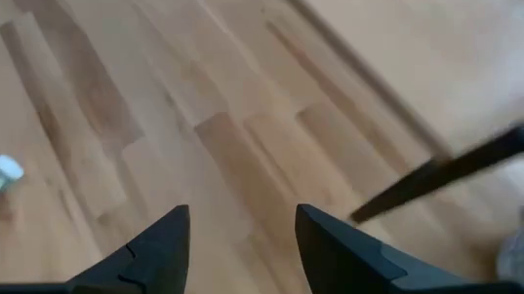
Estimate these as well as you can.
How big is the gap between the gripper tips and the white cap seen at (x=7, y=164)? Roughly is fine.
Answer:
about 28 centimetres
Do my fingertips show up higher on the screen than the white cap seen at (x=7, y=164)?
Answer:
no
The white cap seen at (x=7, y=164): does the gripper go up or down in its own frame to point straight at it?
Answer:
down
